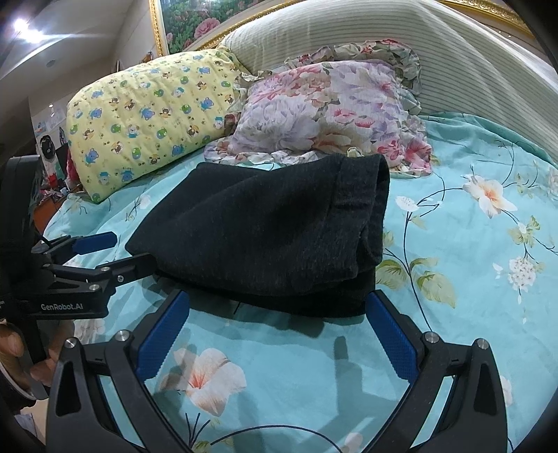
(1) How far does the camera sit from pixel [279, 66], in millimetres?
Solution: 390 millimetres.
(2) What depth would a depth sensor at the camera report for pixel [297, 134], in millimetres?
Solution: 367 millimetres.
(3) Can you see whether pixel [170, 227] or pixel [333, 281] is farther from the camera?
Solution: Pixel [170, 227].
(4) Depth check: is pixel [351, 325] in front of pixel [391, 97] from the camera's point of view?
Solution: Yes.
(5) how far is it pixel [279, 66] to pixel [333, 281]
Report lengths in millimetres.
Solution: 490 millimetres.
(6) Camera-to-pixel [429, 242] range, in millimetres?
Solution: 181 millimetres.
